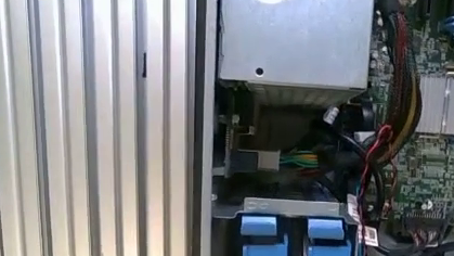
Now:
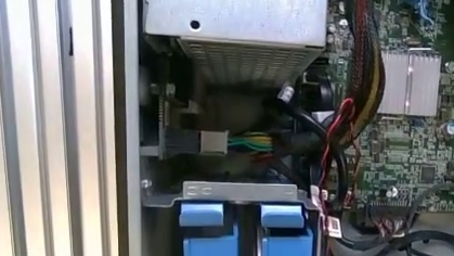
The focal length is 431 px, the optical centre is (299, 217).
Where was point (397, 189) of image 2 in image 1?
[432, 202]
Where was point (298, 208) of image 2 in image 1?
[339, 222]
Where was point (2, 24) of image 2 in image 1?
[89, 53]
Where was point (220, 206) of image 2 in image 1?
[274, 219]
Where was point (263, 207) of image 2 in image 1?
[310, 221]
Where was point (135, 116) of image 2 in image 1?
[210, 146]
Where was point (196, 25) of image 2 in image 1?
[260, 72]
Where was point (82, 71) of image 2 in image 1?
[153, 92]
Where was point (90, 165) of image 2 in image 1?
[157, 174]
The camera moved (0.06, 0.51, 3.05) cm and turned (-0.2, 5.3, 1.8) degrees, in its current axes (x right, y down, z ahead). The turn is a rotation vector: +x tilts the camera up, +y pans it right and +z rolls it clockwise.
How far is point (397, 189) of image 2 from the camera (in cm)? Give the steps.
In image 1: (432, 202)
Lens distortion: small
Corrected for the turn = (432, 202) rotated by (0.2, -5.3, -1.8) degrees = (389, 197)
Shift in x = 389 - 397 = -8 px, too small to triangulate
Depth by eye ≈ 32.0 cm
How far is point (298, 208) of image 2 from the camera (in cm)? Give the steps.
In image 1: (339, 222)
Lens distortion: small
Corrected for the turn = (339, 222) rotated by (0.2, -5.3, -1.8) degrees = (299, 220)
Shift in y = 220 - 208 = 12 px
Pixels from centre = 220 - 217 = 3 px
Depth = (focal length * move down - pixels from centre * move ahead) / shift = (431 * 0.51 - 3 * 3.05) / 12 = (219.81 - 9.15) / 12 = 210.66 / 12 = 17.6 cm
